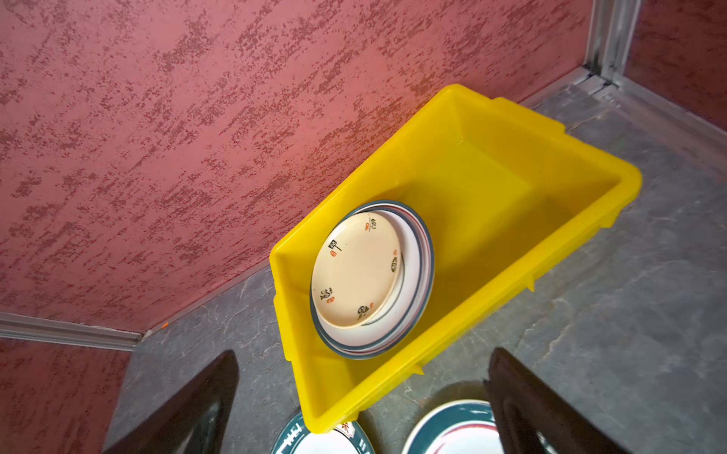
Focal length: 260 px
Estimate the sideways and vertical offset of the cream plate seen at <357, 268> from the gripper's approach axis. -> right 1 millimeter, down 137 millimeters
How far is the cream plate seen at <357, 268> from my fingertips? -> 276 millimeters
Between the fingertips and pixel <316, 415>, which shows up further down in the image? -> pixel <316, 415>
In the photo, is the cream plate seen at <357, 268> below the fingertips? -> no
